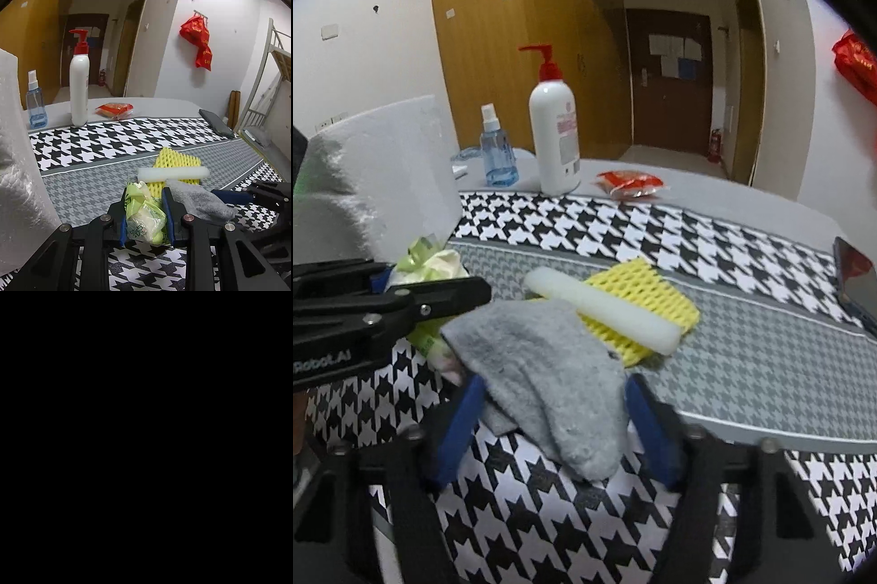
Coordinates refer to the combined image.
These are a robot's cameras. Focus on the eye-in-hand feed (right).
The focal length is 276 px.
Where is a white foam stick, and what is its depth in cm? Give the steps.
Position in the image: (602, 309)
Edges: (596, 320), (610, 293)
Span in pixels = √((610 − 596)² + (320 − 293)²) = 30 px
Real span ≈ 1.8 cm
Depth = focal length × real span / span in pixels = 276 × 1.8 / 30 = 16.6 cm
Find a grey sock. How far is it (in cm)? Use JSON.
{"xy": [544, 372], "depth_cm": 11.4}
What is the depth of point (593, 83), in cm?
160.9
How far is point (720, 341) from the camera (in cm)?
15.6
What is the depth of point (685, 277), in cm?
20.2
